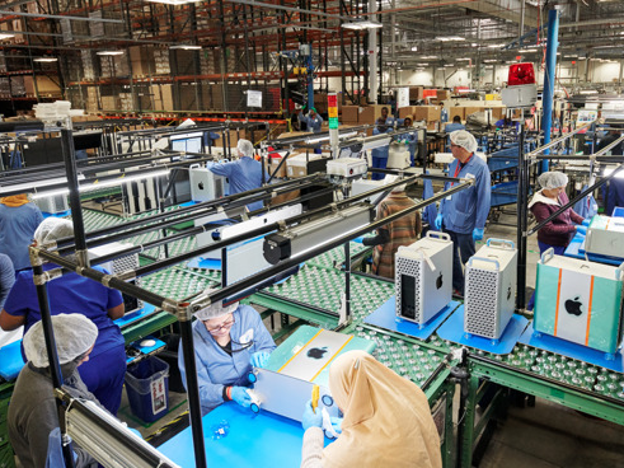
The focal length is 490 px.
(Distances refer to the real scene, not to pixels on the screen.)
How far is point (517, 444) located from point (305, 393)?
2.26 meters

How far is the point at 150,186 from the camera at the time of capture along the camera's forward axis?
6839mm

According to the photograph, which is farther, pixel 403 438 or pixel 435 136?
pixel 435 136

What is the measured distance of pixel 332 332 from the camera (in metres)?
2.93

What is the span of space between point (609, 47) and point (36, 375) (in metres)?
27.8

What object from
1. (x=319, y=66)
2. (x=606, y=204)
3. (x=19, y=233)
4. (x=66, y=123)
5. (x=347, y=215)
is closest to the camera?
(x=66, y=123)

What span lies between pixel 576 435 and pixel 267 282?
11.1 ft

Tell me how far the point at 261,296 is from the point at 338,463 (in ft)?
7.29

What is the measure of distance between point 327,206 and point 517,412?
305 centimetres

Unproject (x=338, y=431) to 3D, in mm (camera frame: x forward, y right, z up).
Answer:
(2273, 125, -920)

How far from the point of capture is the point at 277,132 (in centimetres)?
1252

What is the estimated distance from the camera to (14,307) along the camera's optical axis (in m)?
3.03

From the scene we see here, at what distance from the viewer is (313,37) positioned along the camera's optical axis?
15.2m

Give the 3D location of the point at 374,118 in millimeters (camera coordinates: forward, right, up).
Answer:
(12355, 1582, 2914)

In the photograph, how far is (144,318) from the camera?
148 inches

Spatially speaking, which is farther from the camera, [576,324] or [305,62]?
[305,62]

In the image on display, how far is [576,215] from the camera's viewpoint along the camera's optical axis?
522 centimetres

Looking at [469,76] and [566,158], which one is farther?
[469,76]

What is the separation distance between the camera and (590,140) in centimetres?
943

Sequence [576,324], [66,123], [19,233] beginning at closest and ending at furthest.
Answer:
[66,123] < [576,324] < [19,233]

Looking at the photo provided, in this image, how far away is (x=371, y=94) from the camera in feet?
46.5

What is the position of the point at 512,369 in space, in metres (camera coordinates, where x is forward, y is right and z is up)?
(2.76, 1.14, -0.77)

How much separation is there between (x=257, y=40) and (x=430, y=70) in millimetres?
21925
